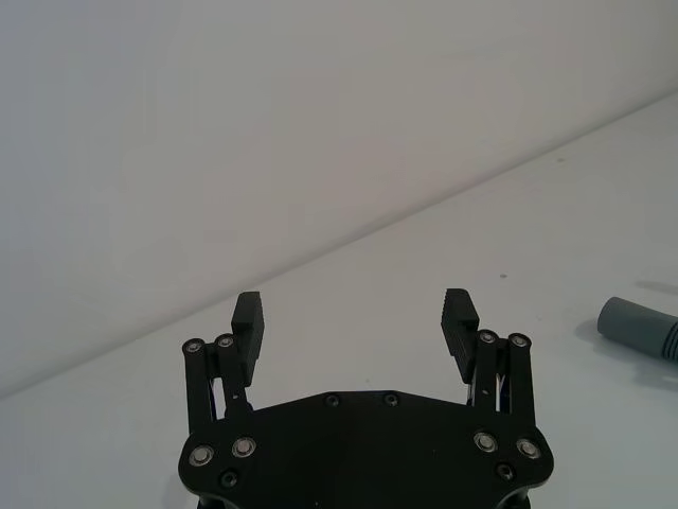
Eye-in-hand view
<question>The point seen at (636, 330) — depth?</question>
<answer>Seen from the camera, the point seen at (636, 330) lies at a depth of 28.3 cm.</answer>
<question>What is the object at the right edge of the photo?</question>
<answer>A grey cylindrical object with ridges</answer>
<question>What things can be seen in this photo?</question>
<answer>A black two-fingered gripper, a grey cylindrical object, a pale surface and a plain pale wall are in view.</answer>
<question>From the camera, how far is the spot at (473, 111)?</question>
<answer>The depth of the spot at (473, 111) is 51.8 cm.</answer>
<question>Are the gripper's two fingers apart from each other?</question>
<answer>Yes, they are apart.</answer>
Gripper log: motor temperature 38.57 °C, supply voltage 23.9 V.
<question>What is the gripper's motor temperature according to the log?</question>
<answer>The gripper's motor temperature is 38.57 °C.</answer>
<question>Distance of the spot at (571, 108) from the lens?</question>
<answer>The distance from the camera to the spot at (571, 108) comes out to 60.1 cm.</answer>
